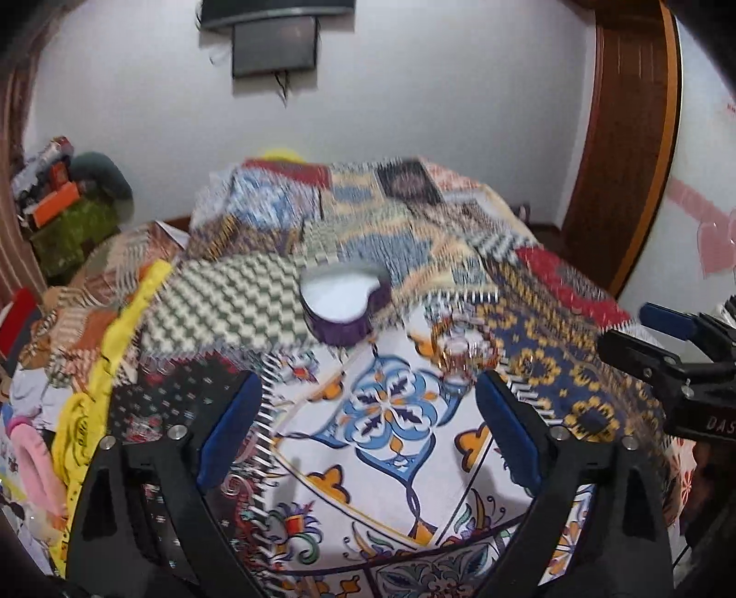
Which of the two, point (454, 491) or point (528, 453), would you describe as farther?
point (454, 491)

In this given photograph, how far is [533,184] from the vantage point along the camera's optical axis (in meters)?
1.668

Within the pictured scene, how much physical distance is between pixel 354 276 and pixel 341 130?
49.05 inches

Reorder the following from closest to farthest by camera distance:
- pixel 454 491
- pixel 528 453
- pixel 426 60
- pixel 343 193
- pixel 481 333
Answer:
pixel 528 453, pixel 454 491, pixel 481 333, pixel 343 193, pixel 426 60

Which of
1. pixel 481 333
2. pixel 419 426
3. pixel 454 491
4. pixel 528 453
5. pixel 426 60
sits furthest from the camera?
pixel 426 60

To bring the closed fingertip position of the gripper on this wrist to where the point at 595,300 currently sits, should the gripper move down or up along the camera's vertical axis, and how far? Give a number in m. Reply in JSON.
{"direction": "up", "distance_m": 0.029}

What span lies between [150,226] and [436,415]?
1.040m

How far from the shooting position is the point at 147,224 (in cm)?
74.3

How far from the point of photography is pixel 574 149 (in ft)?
4.902

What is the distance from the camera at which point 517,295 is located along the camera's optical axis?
0.985 ft

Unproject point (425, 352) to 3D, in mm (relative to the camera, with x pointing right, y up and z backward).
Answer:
(44, -44, -217)

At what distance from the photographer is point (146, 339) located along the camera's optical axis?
259 millimetres

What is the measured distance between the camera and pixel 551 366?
0.191 metres

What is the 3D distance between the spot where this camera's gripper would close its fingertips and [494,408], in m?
0.061

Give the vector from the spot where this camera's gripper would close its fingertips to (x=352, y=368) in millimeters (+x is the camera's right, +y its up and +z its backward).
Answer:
(-15, -28, -111)

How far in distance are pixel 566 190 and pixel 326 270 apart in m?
2.260

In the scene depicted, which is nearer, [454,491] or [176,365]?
[454,491]

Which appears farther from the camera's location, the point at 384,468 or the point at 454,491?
the point at 384,468

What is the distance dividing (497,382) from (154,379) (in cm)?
30.6

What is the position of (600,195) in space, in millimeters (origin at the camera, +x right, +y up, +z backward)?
(1590, 688, -1359)

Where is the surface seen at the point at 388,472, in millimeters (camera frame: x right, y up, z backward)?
(11, -99, -136)

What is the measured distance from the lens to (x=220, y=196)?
52.6 centimetres

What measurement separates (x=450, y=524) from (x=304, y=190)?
67.8 cm

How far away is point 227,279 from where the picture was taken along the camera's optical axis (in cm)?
32.6

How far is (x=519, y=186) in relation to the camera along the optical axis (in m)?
1.661

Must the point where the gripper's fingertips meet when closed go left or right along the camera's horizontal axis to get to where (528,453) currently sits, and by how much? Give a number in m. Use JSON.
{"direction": "right", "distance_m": 0.047}

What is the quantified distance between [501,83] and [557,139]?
2.105 feet
